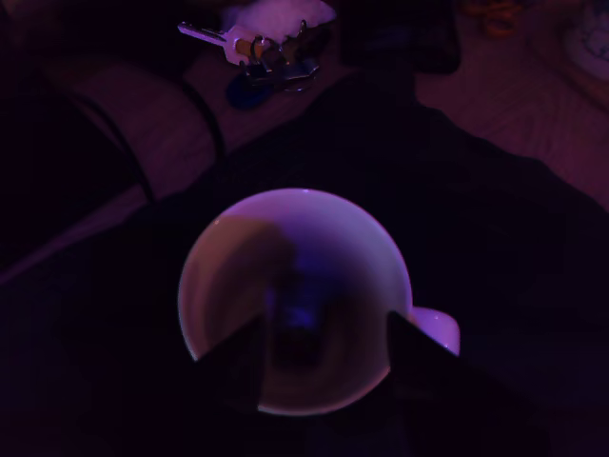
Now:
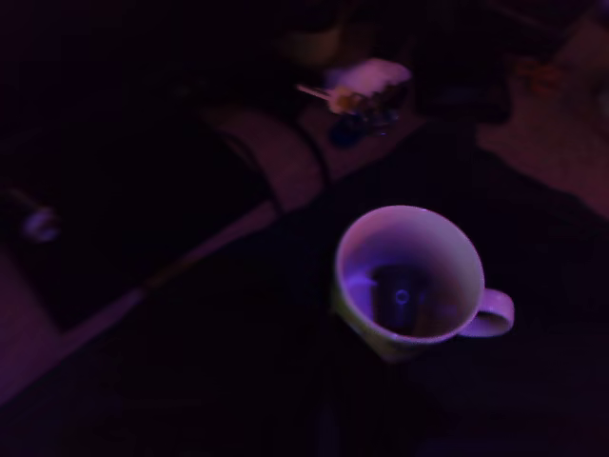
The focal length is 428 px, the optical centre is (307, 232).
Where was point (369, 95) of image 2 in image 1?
[279, 40]
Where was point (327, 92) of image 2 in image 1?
[222, 36]
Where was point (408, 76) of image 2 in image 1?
[331, 16]
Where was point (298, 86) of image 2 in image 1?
[180, 27]
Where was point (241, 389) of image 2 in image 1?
out of view
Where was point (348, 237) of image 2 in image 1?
[203, 240]
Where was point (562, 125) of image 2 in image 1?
[523, 73]
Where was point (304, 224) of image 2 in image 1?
[176, 216]
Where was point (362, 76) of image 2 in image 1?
[268, 14]
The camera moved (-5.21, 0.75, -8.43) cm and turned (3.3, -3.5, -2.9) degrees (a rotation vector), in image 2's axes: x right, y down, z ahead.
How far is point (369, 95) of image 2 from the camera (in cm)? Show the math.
Same point in image 1: (279, 40)
Lens distortion: small
With the camera's turn undone = (279, 40) rotated by (-3.3, 3.5, 2.9) degrees = (314, 69)
Disparity in x = 314 - 369 = -55 px
Pixels from centre = 314 - 307 = 7 px
Depth = (focal length * move right - pixels from centre * move ahead) / disparity = (428 * (-5.21) - 7 * (-8.43)) / (-55) = (-2229.88 - (-59.01)) / (-55) = -2170.87 / (-55) = 39.5 cm
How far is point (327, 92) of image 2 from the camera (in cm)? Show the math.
Same point in image 1: (222, 36)
Lens distortion: small
With the camera's turn undone = (222, 36) rotated by (-3.3, 3.5, 2.9) degrees = (260, 64)
Disparity in x = 260 - 327 = -67 px
Pixels from centre = 260 - 307 = -47 px
Depth = (focal length * move right - pixels from centre * move ahead) / disparity = (428 * (-5.21) - (-47) * (-8.43)) / (-67) = (-2229.88 - 396.21) / (-67) = -2626.09 / (-67) = 39.2 cm
